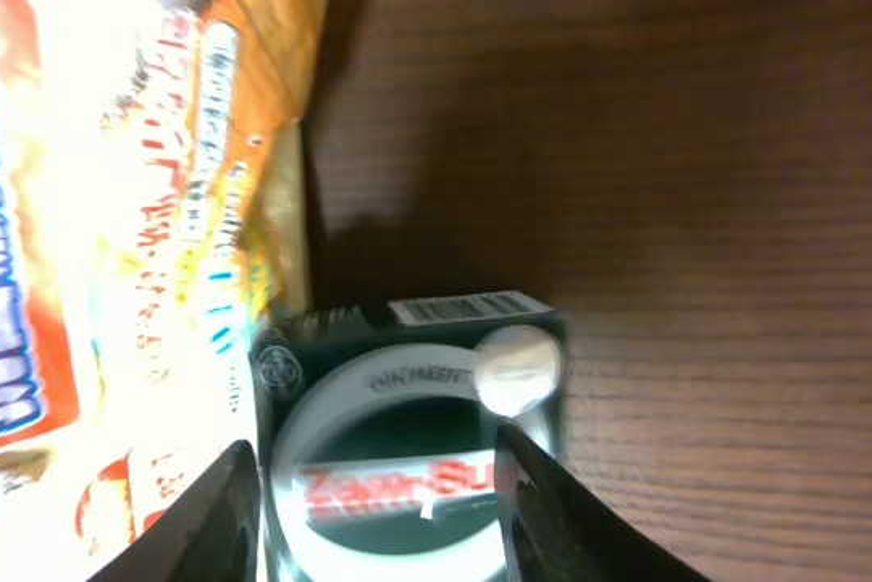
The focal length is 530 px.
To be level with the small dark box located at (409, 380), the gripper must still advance 9 millimeters.
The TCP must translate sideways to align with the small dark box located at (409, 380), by 9 millimeters to the right.
